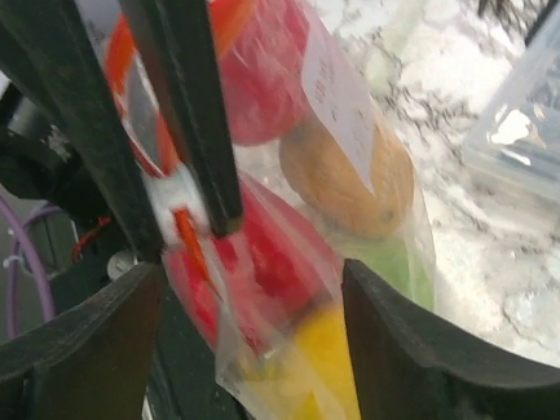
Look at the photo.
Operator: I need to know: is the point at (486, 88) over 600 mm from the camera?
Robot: no
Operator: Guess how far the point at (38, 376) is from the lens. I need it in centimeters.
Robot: 7.0 cm
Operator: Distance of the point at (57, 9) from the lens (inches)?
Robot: 2.7 in
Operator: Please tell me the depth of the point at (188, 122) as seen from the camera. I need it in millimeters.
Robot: 83 mm
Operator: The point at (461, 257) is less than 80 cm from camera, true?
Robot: yes
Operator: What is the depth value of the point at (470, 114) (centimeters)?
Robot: 37.9 cm
